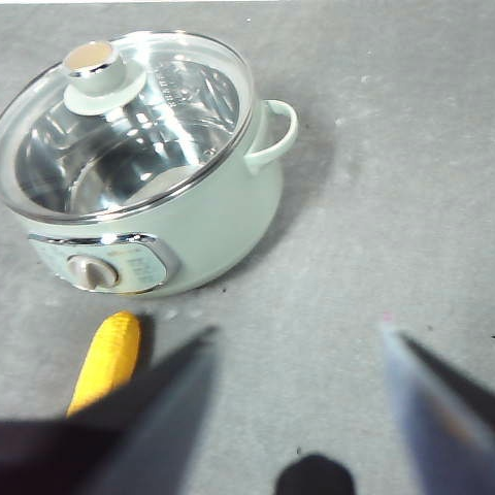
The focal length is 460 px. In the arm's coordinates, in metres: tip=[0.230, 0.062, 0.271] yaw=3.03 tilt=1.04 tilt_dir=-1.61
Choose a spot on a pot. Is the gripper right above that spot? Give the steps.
Pot: pixel (141, 166)
Where the gripper would land: below the picture
Gap right in the picture ≈ -0.200 m
Gap up in the picture ≈ 0.306 m
Picture right, in the arm's axes = (cos(yaw), sin(yaw)) = (cos(3.03), sin(3.03)) = (-0.994, 0.111)
Picture up, in the arm's axes = (-sin(yaw), cos(yaw)) = (-0.111, -0.994)
Move = gap right × picture right + gap up × picture up = -0.200 × (-0.994, 0.111) + 0.306 × (-0.111, -0.994) = (0.165, -0.326) m
New position = tip + move = (0.230, 0.062) + (0.165, -0.326) = (0.395, -0.264) m
Length of the move = √(0.165² + (-0.326)²) = 0.365 m
Lined up (within 0.02 m)? 0.365 ≥ 0.02, so no
